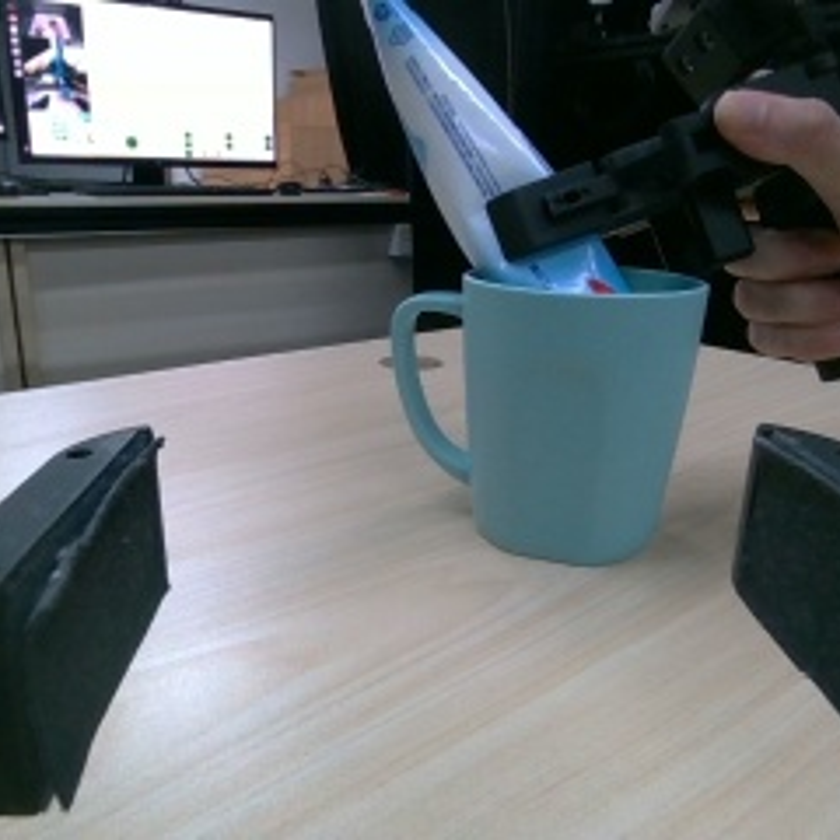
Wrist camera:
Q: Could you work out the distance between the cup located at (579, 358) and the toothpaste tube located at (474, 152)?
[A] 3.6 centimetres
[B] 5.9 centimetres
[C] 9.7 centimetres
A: [C]
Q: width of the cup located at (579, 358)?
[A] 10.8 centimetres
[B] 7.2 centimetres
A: [A]
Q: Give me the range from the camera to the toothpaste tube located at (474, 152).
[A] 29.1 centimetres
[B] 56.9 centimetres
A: [A]
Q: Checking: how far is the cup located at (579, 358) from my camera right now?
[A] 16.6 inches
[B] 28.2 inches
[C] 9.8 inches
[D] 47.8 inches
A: [C]
